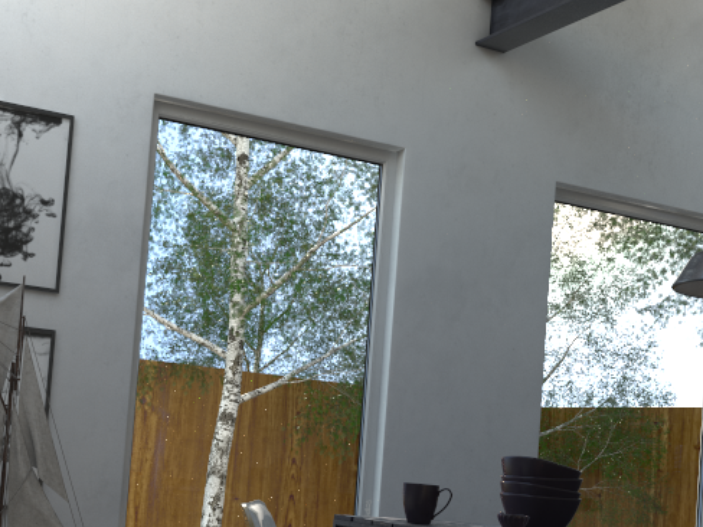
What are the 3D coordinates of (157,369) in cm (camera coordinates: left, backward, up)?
(67, -429, -36)

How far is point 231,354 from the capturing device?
14.5 feet

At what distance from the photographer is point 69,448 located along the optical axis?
4.01 meters

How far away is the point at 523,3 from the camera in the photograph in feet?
15.8

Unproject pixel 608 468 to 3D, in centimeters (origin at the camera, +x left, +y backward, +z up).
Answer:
(-105, -514, -84)

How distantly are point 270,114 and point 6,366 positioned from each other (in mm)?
1450

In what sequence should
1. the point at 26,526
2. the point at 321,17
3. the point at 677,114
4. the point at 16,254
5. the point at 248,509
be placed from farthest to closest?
the point at 677,114
the point at 321,17
the point at 16,254
the point at 26,526
the point at 248,509

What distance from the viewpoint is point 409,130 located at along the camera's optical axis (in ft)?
15.6

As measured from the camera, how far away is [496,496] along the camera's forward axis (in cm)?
478

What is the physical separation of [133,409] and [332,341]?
815mm

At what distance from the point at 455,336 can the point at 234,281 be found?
0.89m

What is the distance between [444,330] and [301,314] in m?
0.56

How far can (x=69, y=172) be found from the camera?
4.12 meters

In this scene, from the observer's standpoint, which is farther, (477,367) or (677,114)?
(677,114)

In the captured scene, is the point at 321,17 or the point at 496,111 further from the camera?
the point at 496,111

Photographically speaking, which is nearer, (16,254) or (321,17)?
(16,254)

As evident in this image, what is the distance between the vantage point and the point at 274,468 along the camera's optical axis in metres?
4.45

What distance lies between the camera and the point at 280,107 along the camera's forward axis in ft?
14.8

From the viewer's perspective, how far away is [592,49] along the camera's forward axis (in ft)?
17.1

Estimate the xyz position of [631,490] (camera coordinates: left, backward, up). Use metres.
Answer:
(-1.15, -5.19, -0.94)

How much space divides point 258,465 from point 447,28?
5.94ft

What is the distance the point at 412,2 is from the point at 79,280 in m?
1.68

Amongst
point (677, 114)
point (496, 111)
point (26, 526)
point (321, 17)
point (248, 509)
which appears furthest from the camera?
point (677, 114)
